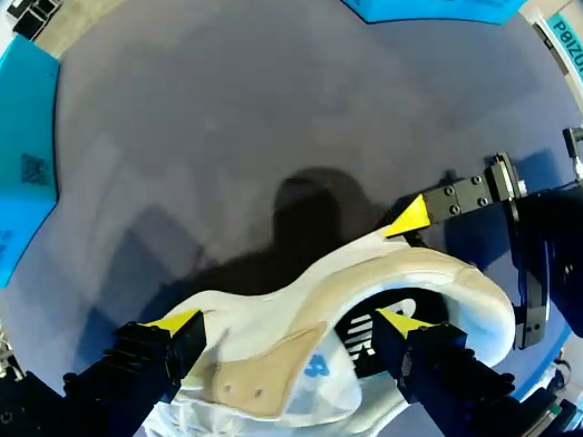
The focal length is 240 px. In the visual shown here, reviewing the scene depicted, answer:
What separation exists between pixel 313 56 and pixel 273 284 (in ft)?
0.67

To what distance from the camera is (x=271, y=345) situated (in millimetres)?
89

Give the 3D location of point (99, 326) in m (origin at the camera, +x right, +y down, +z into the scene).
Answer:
(-0.213, 0.118, 0.175)

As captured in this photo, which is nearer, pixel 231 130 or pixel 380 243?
pixel 380 243

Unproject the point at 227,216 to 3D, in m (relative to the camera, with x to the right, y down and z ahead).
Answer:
(-0.049, -0.001, 0.177)

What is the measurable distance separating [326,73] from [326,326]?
7.71 inches

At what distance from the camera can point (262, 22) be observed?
0.18 metres

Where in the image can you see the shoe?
[303,284]

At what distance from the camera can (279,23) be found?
181mm

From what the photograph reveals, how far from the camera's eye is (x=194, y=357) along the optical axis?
0.09 meters

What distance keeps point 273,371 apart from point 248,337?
27mm

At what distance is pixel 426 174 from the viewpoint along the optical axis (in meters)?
0.18

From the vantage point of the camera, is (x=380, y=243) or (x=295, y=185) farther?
(x=295, y=185)

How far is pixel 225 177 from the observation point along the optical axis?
0.18 metres

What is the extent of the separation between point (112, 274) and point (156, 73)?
209 millimetres

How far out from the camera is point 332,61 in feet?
0.59

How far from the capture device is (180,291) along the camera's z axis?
176 mm
